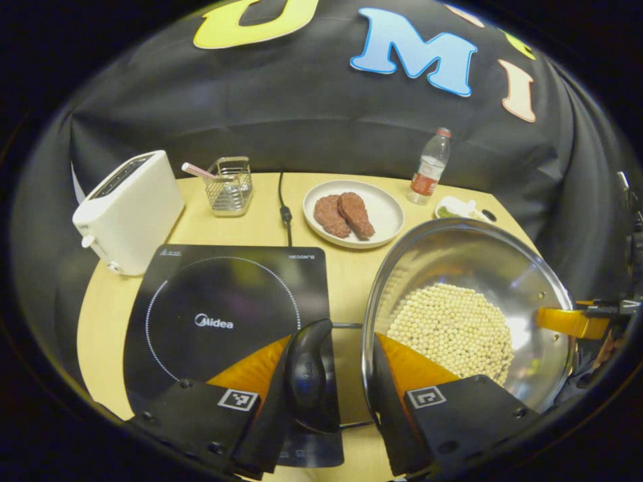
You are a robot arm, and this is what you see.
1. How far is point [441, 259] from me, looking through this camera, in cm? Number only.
19.9
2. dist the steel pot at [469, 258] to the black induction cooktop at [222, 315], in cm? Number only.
29.8
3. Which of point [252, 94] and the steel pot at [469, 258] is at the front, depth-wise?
steel pot at [469, 258]
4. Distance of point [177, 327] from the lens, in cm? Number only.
19.7
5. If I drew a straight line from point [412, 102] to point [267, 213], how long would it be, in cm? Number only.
45.0
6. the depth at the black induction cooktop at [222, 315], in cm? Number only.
22.0
